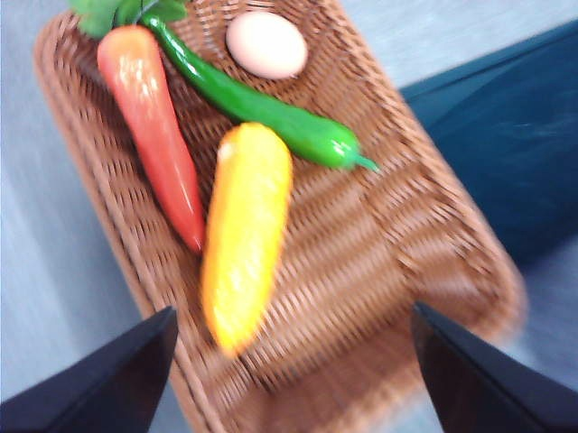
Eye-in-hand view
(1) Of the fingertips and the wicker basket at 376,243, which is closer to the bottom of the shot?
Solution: The fingertips.
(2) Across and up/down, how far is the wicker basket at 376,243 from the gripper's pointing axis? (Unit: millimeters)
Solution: Right by 57 millimeters; down by 50 millimeters.
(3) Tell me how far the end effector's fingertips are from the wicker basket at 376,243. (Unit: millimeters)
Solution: 181 millimeters.
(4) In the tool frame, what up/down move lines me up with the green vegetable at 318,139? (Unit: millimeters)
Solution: Up by 23 millimeters.
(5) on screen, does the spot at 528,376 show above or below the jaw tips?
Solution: Below.
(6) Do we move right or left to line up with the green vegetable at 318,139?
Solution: Right.
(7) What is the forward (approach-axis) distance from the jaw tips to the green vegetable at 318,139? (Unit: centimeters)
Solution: 17.2 centimeters.
